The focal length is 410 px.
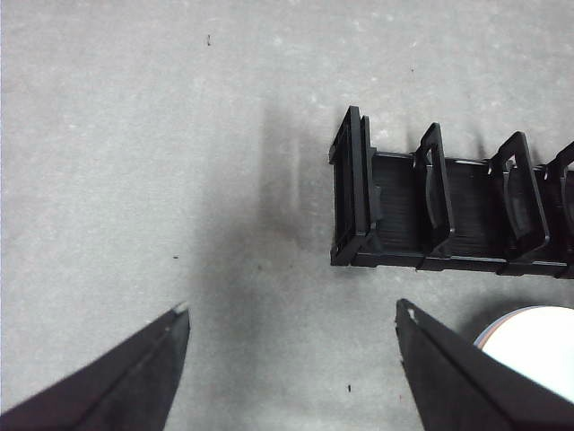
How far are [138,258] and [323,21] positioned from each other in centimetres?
35.0

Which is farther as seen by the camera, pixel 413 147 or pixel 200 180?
pixel 413 147

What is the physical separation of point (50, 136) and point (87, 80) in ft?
0.238

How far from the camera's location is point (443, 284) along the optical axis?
1.252ft

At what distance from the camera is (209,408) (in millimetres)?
315

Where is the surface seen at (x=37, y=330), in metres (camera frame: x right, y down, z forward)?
(-0.200, 0.090, 0.319)

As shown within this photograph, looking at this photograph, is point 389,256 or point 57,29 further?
point 57,29

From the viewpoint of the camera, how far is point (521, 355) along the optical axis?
1.187ft

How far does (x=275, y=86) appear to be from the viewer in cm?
44.5

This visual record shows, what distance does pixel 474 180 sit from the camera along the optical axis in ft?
1.380

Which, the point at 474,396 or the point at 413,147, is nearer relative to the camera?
the point at 474,396

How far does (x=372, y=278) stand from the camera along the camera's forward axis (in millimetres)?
374

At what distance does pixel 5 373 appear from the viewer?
304 mm

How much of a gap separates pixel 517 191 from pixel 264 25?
1.076 ft

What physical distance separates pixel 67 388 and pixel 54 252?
1.009 feet

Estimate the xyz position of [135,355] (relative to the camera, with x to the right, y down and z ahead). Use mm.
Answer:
(-35, 31, 91)

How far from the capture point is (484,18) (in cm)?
53.6

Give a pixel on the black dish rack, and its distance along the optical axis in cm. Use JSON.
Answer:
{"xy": [430, 216], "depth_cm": 37.3}
